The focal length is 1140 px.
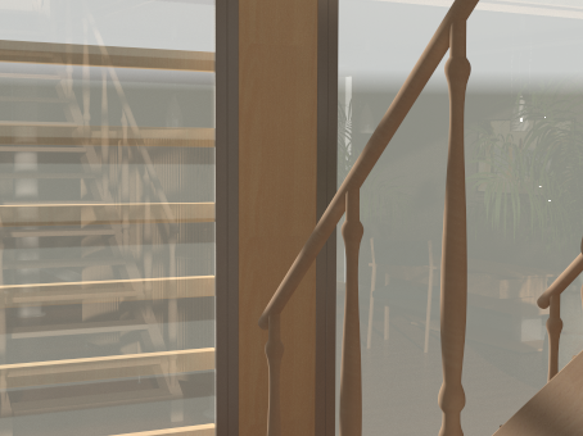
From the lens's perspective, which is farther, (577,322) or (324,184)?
(577,322)

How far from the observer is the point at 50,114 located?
441cm

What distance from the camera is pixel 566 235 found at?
18.1ft

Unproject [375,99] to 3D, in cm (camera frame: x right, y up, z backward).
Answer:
(37, 52, -502)

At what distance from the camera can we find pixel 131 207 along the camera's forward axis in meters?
4.56

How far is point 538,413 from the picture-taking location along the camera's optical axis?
6.31ft

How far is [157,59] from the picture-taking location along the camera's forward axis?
15.0 feet

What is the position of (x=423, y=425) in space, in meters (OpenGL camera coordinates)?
(0.61, -0.96, -5.23)

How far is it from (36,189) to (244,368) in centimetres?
114

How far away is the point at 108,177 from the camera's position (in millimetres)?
4517

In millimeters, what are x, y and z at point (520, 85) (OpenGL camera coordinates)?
(1088, 632, -5354)

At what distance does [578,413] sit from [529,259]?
3.68 m

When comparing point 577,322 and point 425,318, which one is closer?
point 425,318

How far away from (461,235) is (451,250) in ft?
0.12

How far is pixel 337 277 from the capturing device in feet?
16.4

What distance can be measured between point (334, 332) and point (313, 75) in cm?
112

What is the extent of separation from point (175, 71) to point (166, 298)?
2.98 feet

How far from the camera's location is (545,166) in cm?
544

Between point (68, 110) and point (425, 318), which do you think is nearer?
point (68, 110)

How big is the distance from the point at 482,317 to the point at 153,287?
1.63 m

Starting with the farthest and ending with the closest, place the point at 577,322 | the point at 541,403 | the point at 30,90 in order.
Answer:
1. the point at 577,322
2. the point at 30,90
3. the point at 541,403

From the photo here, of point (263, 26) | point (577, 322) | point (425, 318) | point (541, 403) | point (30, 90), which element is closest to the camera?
point (541, 403)

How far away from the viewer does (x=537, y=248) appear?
5455mm
